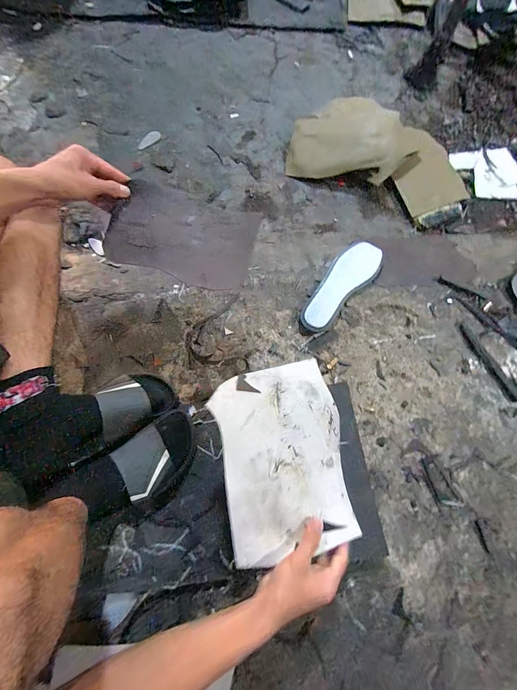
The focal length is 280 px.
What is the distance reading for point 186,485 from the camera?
0.51m

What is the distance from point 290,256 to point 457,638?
2.482 feet

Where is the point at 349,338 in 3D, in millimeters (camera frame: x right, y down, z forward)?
(192, -13, 603)

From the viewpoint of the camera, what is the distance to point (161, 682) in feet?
1.00

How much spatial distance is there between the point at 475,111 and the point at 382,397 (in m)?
0.92

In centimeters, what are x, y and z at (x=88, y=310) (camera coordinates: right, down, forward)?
(-35.6, -7.2, 59.6)

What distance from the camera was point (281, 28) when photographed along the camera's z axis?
0.91 m

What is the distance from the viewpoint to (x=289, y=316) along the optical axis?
60.9cm

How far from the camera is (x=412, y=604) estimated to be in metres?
0.47

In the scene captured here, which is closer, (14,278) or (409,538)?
(14,278)

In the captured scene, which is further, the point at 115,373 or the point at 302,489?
the point at 115,373

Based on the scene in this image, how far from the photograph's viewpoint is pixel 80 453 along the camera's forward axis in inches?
17.51

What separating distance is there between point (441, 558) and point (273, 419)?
388mm

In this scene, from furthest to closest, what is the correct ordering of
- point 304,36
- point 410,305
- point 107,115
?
point 304,36
point 107,115
point 410,305

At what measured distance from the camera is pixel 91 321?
593 mm

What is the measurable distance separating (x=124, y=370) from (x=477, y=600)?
2.400 feet

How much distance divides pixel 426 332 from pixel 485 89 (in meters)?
0.82

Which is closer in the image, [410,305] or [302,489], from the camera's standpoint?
[302,489]

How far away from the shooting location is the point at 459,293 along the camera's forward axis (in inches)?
24.31

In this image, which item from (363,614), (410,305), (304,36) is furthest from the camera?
(304,36)

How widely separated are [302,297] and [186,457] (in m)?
0.39

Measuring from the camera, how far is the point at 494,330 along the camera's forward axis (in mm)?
596

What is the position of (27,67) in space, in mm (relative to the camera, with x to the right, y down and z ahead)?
(-641, -771, 792)
